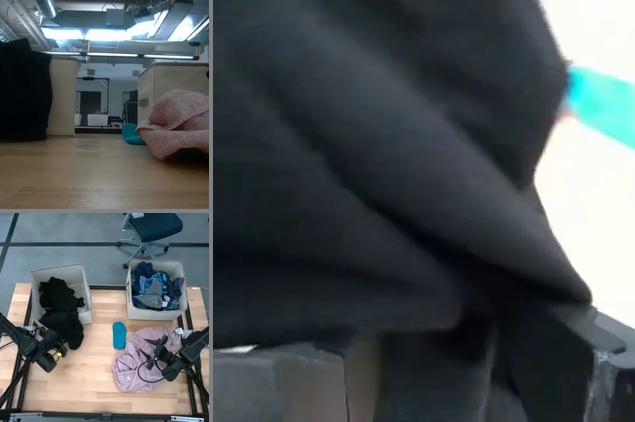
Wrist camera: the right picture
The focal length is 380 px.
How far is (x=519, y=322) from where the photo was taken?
84 mm

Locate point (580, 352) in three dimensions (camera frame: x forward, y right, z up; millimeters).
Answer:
(62, 25, -23)

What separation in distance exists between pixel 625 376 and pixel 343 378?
40mm

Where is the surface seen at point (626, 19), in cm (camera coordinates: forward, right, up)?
(41.9, 21.4, 20.4)

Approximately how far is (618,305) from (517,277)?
0.597ft

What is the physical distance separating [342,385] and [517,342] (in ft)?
0.144

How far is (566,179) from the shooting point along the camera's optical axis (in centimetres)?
30.3

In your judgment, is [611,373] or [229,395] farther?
[611,373]

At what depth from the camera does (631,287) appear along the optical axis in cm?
24.5

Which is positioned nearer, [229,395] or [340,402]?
[229,395]

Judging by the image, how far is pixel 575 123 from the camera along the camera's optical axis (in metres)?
0.346

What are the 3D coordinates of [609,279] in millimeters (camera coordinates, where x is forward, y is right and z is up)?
(248, 117, -43)

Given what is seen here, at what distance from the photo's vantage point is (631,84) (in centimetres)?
38.8

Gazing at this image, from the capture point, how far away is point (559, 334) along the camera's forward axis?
0.069 meters

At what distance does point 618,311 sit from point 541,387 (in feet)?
0.612

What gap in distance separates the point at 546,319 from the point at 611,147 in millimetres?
298

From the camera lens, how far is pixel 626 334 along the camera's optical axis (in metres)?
0.068

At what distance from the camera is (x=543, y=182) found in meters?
0.300

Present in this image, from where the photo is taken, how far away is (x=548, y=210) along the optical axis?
0.281 meters

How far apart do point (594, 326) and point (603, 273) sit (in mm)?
202
